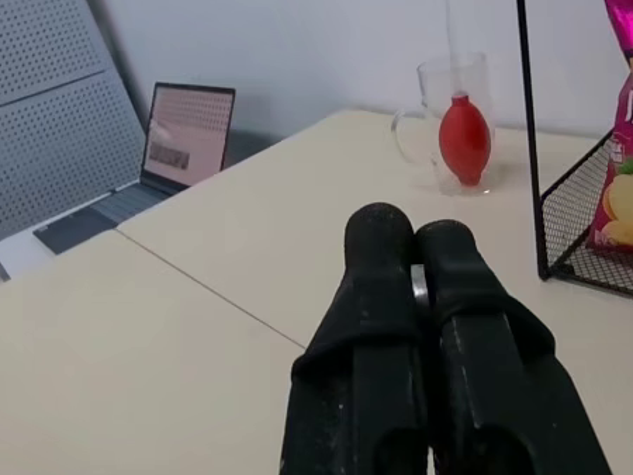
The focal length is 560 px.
- the point at x=598, y=281/the point at x=206, y=201 closer to camera: the point at x=598, y=281
- est. distance the point at x=598, y=281 to the point at x=360, y=248: 13.0 in
- the point at x=360, y=248 distance from viewpoint: 3.6 in
- the point at x=206, y=201 to the point at x=393, y=301 straight line: 24.1 in
- range to the point at x=154, y=315: 19.0 in
- the point at x=393, y=301 depth from viewpoint: 2.9 in
